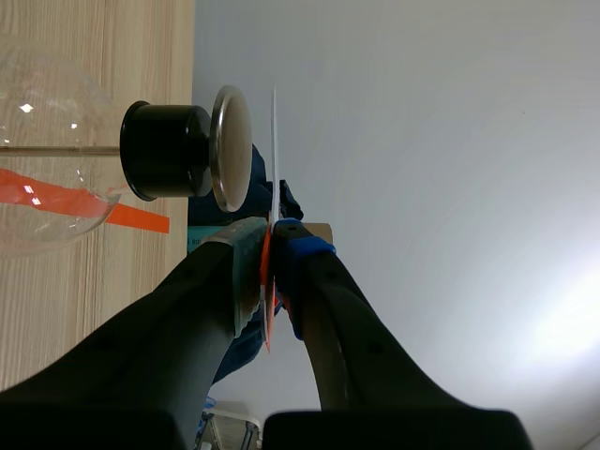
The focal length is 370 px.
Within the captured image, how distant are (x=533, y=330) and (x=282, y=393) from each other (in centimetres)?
115.3

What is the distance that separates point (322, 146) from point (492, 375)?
133.5 centimetres

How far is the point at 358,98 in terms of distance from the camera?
952 millimetres

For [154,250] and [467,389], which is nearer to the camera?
[154,250]

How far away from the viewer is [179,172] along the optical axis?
0.436 feet

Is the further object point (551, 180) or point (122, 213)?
point (551, 180)

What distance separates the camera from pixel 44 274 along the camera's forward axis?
242mm

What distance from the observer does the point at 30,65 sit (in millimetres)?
231

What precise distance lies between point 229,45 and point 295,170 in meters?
0.368

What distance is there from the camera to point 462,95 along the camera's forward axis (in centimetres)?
93.7

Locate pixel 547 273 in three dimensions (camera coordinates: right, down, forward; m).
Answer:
(0.840, 0.175, 1.256)

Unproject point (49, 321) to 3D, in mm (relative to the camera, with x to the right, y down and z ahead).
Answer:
(-174, 67, 246)

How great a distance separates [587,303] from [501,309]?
30.6cm

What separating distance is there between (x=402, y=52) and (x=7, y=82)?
2.820ft

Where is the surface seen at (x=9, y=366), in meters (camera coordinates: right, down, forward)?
(-0.176, 0.085, 0.215)

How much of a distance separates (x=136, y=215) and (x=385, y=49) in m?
0.760

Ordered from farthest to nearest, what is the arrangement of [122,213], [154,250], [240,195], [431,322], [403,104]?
[431,322]
[403,104]
[154,250]
[122,213]
[240,195]

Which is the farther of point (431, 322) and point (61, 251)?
point (431, 322)

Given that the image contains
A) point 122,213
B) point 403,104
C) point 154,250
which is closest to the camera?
point 122,213

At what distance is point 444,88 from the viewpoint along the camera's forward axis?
36.63 inches

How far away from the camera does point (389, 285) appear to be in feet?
4.318

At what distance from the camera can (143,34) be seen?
380mm

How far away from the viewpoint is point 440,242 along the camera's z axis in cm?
119.5
